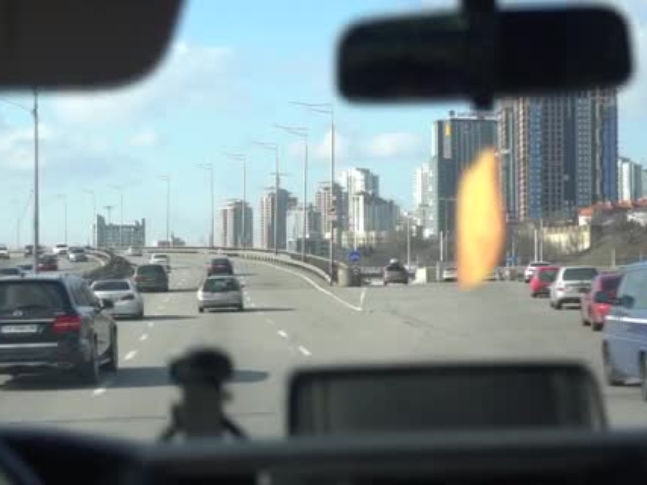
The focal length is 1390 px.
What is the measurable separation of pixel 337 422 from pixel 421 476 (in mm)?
1989

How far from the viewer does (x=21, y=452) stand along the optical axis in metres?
3.65

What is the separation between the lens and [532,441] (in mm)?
2932

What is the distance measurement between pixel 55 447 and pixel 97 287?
135 ft

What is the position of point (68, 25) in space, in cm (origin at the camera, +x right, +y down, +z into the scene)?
(-79, -68, 430)

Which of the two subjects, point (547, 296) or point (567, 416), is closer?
point (567, 416)

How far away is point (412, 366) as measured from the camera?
16.0ft

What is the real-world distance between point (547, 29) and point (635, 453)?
2300 mm

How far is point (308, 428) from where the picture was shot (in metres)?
4.75

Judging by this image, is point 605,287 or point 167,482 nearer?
point 167,482

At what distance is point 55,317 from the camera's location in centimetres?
2131

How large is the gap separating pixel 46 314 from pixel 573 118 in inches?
540

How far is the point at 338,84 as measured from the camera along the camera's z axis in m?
4.81

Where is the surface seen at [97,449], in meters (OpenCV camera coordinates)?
(-0.57, 0.52, 3.51)

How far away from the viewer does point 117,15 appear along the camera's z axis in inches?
168

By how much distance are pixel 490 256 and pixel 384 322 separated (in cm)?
806

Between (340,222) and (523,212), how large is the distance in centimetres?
4361

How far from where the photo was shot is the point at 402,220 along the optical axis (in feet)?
141

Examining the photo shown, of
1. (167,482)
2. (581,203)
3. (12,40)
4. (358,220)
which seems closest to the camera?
(167,482)

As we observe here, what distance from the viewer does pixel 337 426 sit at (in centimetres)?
479

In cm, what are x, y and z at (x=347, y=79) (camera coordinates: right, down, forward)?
(8, -56, 481)

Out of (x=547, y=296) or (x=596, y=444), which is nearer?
(x=596, y=444)

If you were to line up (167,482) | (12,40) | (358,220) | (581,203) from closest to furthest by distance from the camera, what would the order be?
(167,482)
(12,40)
(581,203)
(358,220)
